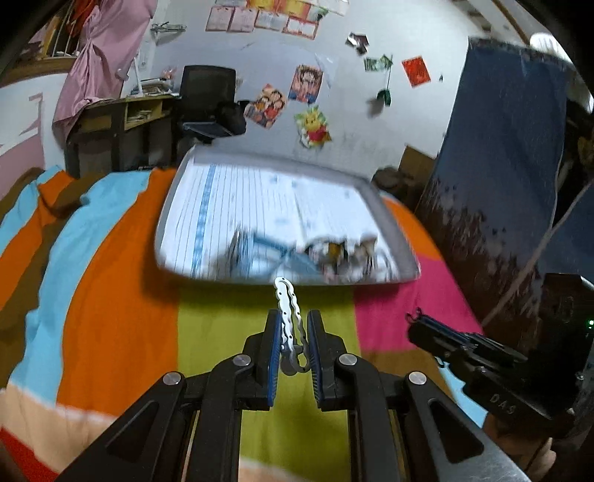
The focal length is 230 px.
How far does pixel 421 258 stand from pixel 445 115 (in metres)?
2.790

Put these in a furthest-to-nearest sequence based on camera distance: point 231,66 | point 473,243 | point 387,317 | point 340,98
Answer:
point 340,98 → point 231,66 → point 473,243 → point 387,317

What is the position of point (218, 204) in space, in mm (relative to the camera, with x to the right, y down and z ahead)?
(-106, -76, 304)

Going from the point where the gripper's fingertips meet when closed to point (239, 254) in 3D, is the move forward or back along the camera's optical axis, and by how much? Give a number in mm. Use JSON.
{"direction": "forward", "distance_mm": 91}

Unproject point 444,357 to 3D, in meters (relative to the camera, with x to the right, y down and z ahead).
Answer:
(0.106, 0.070, 0.124)

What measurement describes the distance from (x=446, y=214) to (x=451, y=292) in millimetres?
797

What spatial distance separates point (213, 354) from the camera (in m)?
0.208

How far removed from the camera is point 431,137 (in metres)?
2.083

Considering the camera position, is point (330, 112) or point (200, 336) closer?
point (200, 336)

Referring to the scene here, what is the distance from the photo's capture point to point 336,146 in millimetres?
2053

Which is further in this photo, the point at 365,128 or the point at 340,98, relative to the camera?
the point at 365,128

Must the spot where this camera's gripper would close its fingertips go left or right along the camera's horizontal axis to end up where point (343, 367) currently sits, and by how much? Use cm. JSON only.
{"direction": "right", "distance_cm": 1.9}

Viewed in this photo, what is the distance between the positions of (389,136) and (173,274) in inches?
100.21

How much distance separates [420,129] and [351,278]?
2682 mm

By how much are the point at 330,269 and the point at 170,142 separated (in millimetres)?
2083

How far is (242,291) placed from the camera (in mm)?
253

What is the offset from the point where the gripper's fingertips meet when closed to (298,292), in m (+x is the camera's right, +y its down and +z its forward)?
(0.007, 0.007, 0.145)

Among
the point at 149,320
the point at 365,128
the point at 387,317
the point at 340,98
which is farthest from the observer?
the point at 365,128

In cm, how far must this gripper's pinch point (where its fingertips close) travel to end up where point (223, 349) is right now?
12.5

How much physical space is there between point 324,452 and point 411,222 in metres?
0.496

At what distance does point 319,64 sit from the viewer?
58.60 inches

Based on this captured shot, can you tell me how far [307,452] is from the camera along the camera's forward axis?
0.176 meters

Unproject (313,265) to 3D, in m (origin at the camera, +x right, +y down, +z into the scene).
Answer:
(0.023, 0.009, 0.266)

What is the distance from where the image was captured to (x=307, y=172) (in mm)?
418

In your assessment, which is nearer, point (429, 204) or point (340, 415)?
point (340, 415)

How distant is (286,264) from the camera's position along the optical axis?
252 millimetres

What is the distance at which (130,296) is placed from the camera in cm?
20.2
